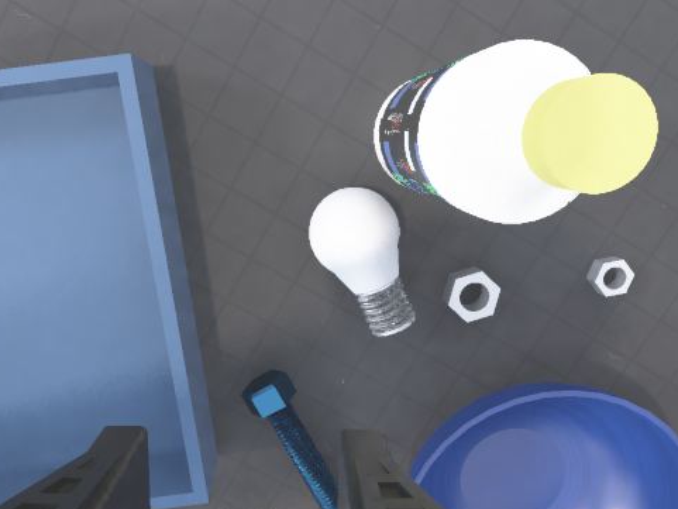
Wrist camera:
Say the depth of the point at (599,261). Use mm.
352 mm.
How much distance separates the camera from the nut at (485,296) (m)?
0.347 m.
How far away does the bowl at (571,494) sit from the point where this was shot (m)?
0.379 m.
